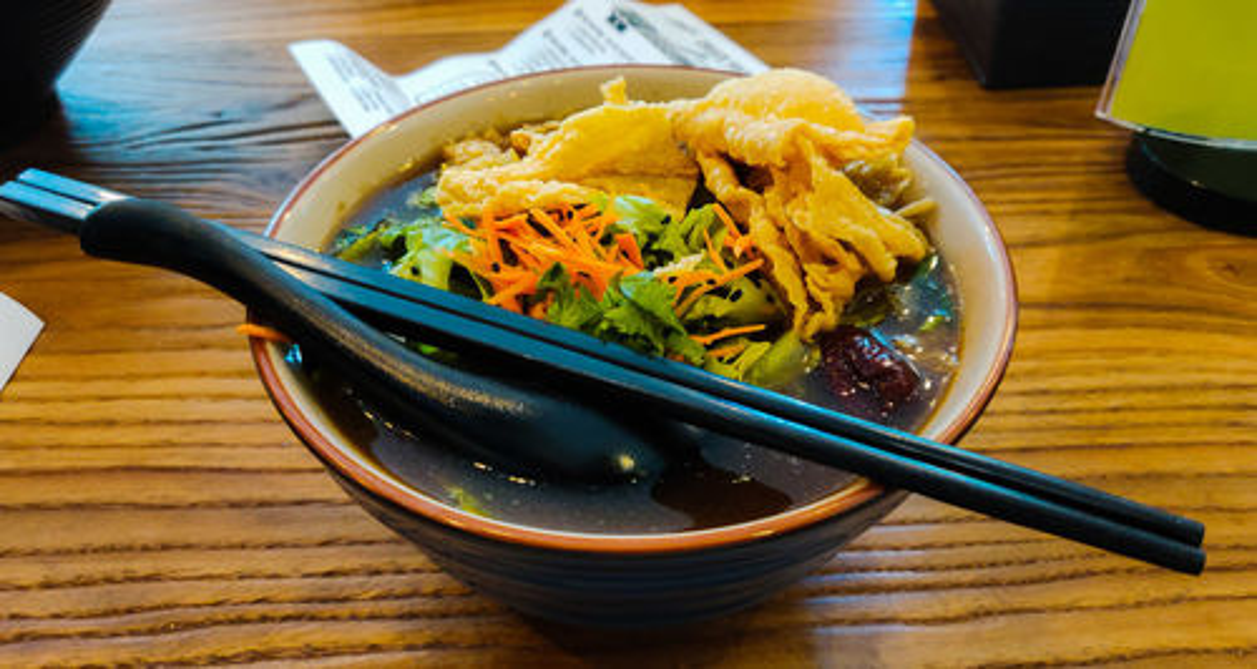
length of the bowl rim near <604, 541>	15.4 centimetres
